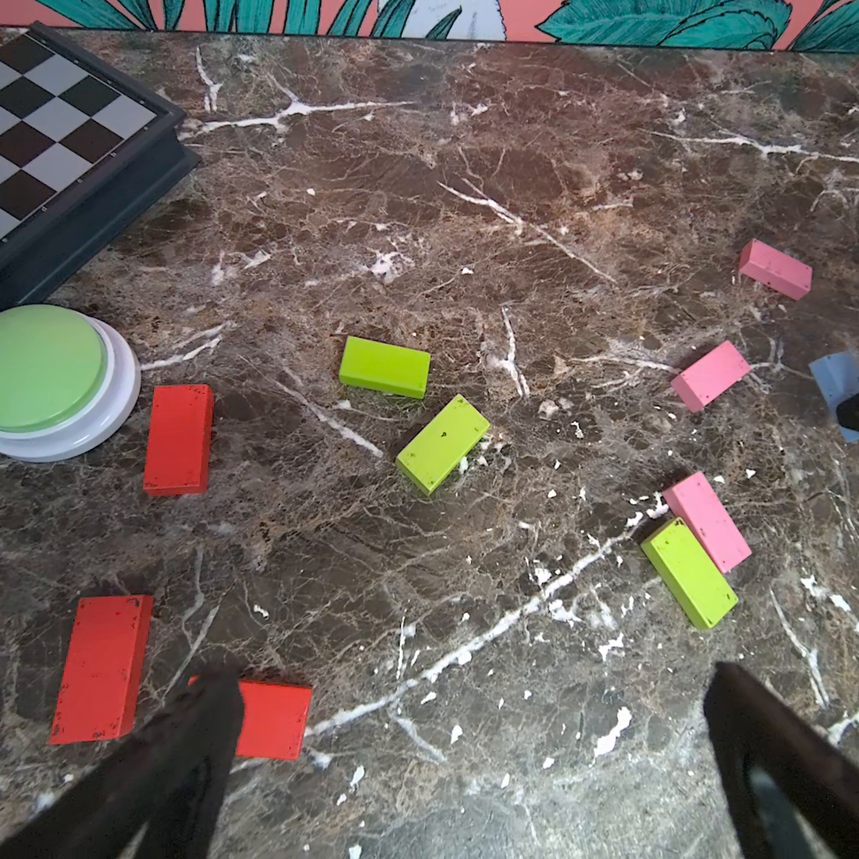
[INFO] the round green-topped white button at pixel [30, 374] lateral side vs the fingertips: left
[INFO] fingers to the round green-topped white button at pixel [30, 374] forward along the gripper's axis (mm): 181
